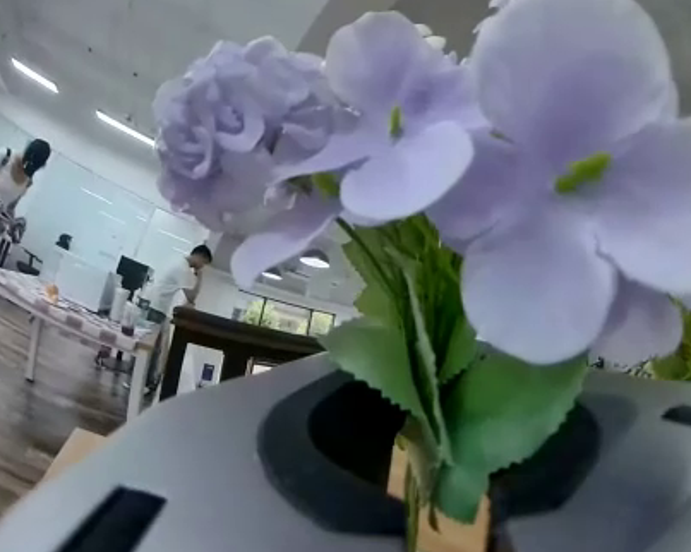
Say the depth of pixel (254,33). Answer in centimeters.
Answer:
202.1
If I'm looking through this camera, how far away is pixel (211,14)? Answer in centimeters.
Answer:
182.8
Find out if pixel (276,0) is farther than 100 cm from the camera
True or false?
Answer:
true
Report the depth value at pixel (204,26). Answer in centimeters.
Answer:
197.8
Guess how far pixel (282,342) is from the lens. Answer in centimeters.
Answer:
76.7
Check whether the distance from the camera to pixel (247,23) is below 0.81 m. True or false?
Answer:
false
